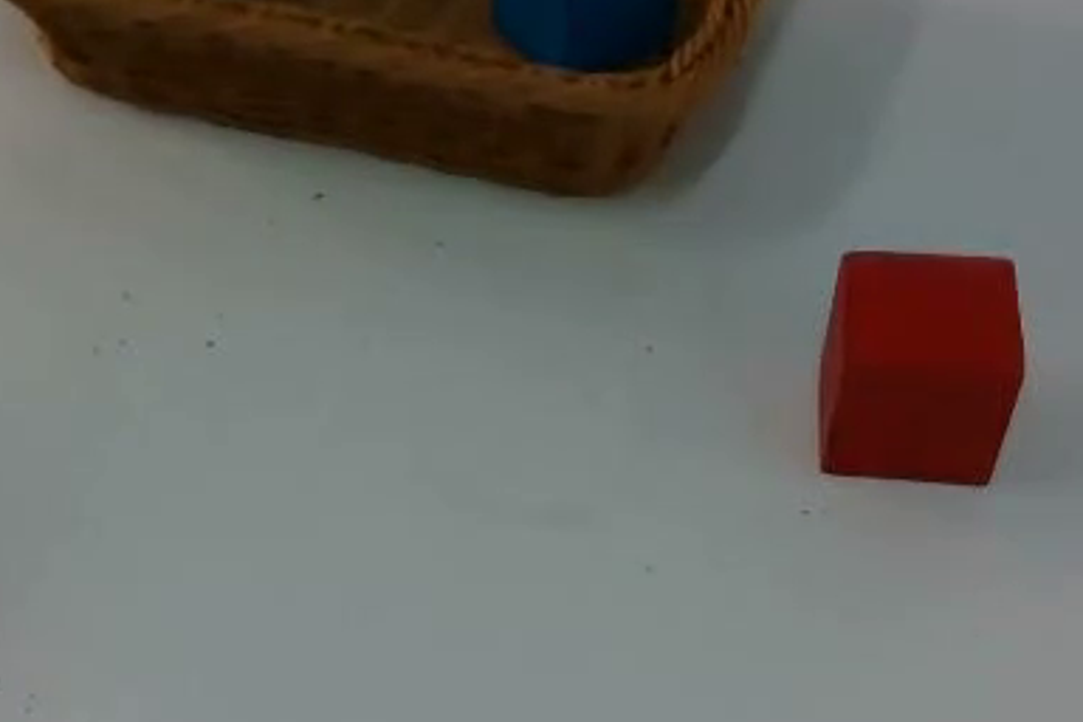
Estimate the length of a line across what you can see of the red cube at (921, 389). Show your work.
True span ≈ 6.8 cm
Opposite edges: (916, 482), (929, 254)
Span in the image = √((929 - 916)² + (482 - 254)²) = 228 px
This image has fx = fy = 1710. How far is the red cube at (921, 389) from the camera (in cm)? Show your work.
Distance = focal length × true span / span in the image = 1710 × 6.8 / 228 = 51.0 cm
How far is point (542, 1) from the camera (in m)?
0.626
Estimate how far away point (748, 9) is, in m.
0.582
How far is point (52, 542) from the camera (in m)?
0.522
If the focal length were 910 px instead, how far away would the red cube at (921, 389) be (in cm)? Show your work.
Distance = focal length × true span / span in the image = 910 × 6.8 / 228 = 27.1 cm
